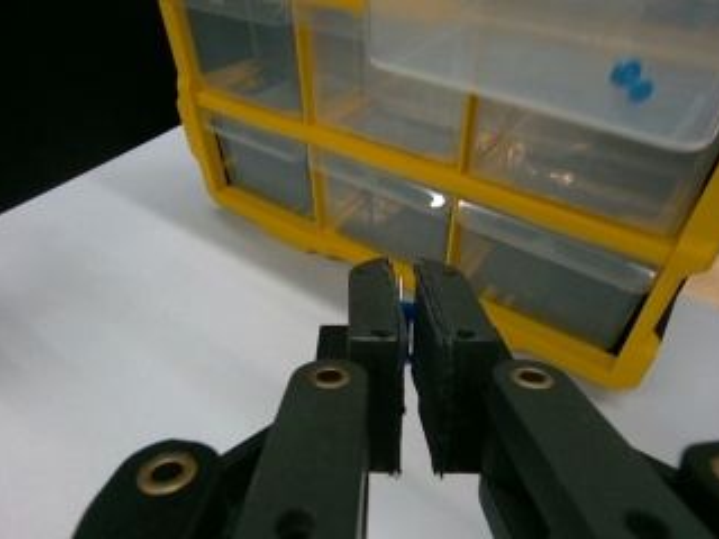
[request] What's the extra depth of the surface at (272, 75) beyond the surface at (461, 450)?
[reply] 27.2 centimetres
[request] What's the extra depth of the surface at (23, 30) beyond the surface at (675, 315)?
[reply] 74.7 centimetres
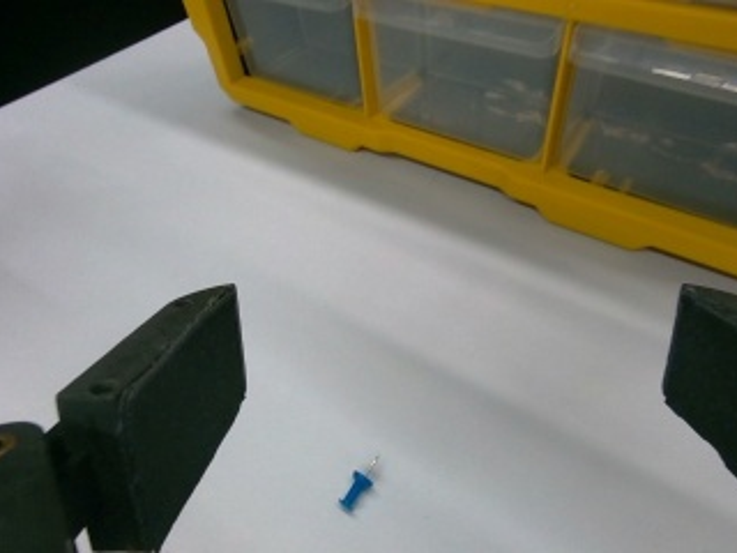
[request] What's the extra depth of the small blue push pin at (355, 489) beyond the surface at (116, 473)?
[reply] 12.7 centimetres
